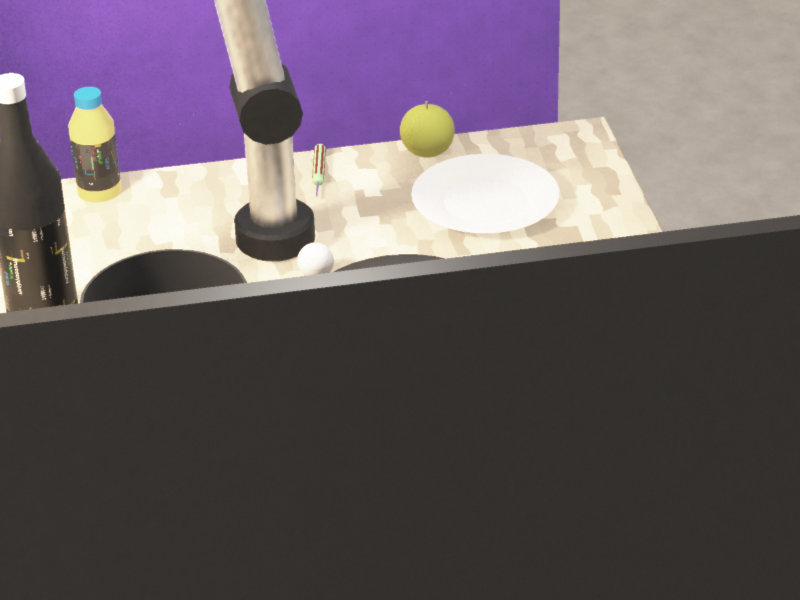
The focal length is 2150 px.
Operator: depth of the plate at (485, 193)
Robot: 2.48 meters
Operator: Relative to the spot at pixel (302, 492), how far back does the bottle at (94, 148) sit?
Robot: 0.58 meters
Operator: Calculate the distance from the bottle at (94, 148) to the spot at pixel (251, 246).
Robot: 0.23 meters
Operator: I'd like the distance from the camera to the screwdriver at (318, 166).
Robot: 2.52 meters
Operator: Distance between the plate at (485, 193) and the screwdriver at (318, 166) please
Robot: 0.20 meters
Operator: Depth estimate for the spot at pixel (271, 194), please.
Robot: 2.35 meters
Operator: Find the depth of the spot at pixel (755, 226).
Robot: 1.81 meters
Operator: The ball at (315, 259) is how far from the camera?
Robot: 2.33 meters
